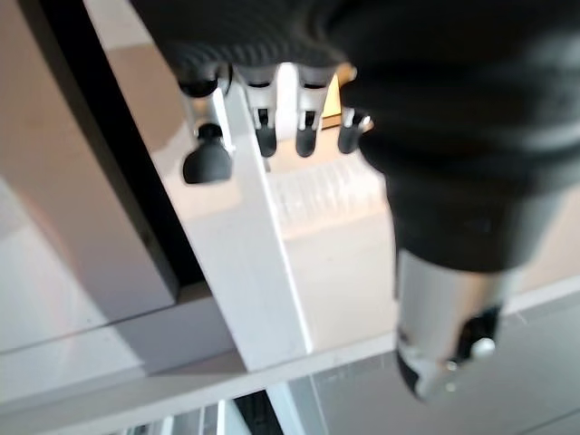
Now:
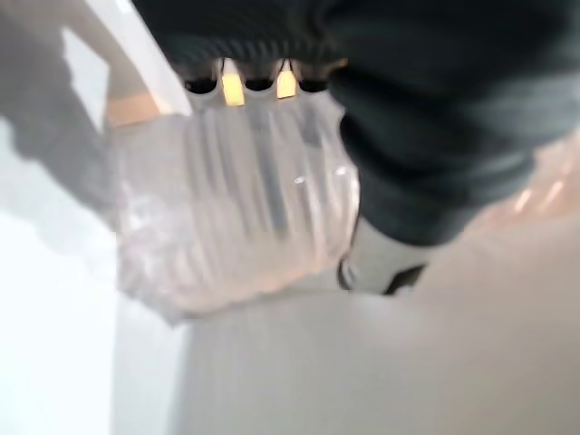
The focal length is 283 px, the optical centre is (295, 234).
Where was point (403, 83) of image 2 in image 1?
on the gripper
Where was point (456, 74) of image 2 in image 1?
on the gripper
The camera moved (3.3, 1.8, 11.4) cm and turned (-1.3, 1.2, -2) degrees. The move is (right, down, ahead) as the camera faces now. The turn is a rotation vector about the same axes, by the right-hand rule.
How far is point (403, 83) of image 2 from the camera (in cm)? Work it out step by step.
In image 1: it moves with the camera, so can't triangulate
Estimated depth ~ 5.1 cm
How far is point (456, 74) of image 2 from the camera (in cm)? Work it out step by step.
In image 1: it moves with the camera, so can't triangulate
Estimated depth ~ 4.6 cm
